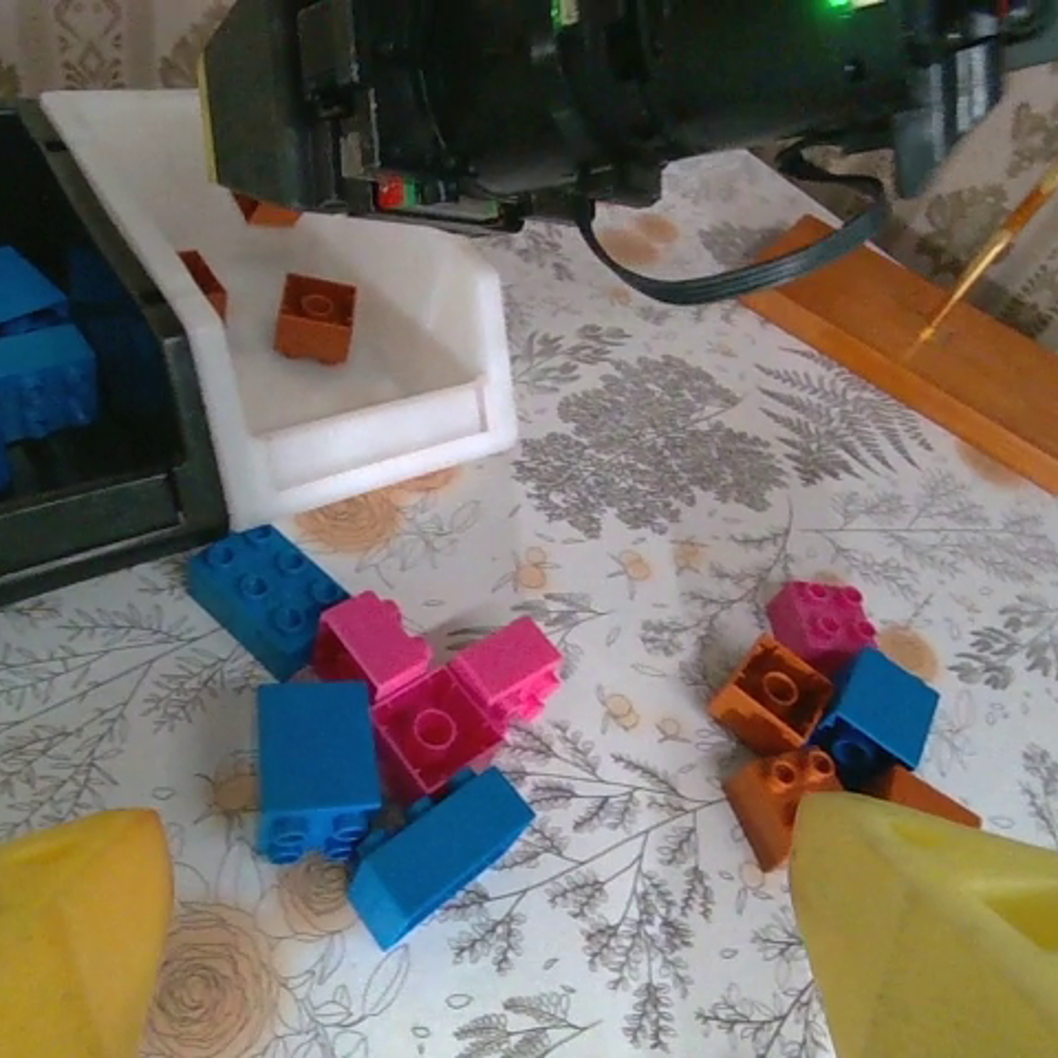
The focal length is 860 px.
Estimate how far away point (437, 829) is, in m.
0.23
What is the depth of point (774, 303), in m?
0.50
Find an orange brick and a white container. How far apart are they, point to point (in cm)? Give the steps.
Orange brick: at (768, 792), depth ~ 27.8 cm
White container: at (307, 435), depth ~ 29.0 cm
Gap in the image plane ~ 19.2 cm
Depth gap = 29.0 - 27.8 = 1.2 cm
Straight-line distance = sqrt(gap in the image plane**2 + depth gap**2) = sqrt(19.2**2 + 1.2**2) = 19.2 cm
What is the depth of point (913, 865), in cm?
7.3
